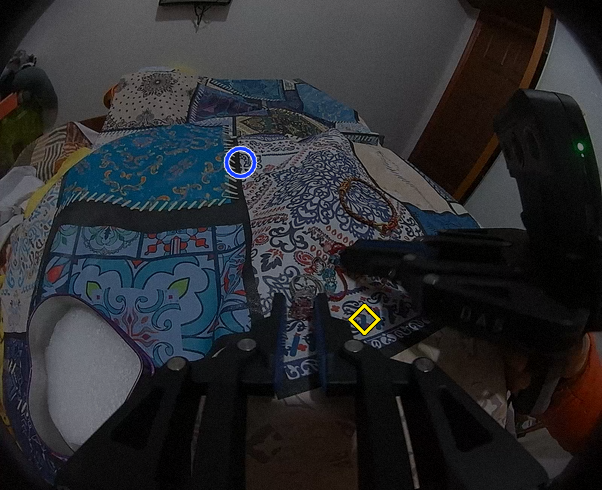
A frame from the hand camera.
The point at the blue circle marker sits 10.3 inches from the camera.
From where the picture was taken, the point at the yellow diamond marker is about 4.8 inches away.
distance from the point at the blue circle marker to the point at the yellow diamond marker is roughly 8.9 inches
